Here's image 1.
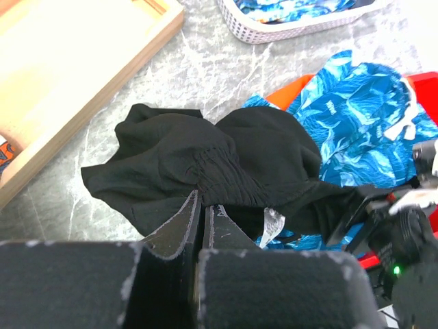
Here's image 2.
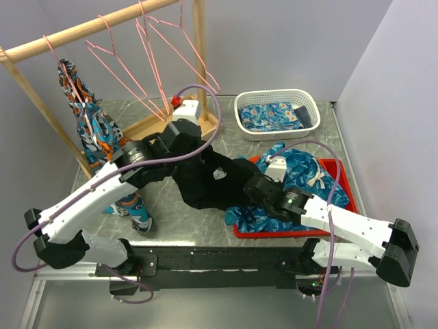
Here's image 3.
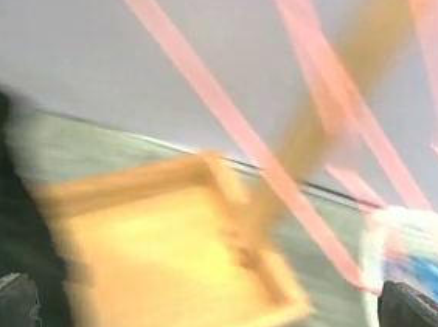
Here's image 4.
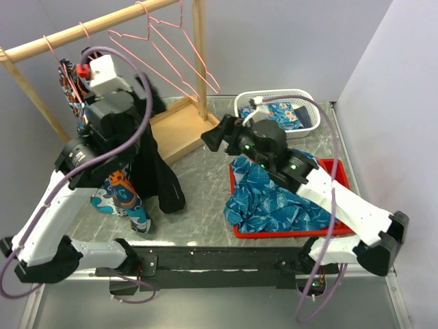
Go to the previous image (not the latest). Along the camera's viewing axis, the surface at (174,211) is 74.9cm out.
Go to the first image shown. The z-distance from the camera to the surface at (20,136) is 42.1cm.
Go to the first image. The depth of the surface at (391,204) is 25.7cm.
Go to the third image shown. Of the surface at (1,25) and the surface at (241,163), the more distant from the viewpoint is the surface at (241,163).
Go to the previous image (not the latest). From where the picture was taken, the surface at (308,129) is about 56.3cm away.
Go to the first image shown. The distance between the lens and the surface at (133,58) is 43.0cm.
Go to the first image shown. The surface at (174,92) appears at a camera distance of 48.4cm.
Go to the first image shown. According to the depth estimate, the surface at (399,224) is 25.4cm from the camera.
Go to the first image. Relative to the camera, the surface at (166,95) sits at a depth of 48.0cm.
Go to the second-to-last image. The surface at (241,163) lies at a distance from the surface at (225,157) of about 2.3cm.
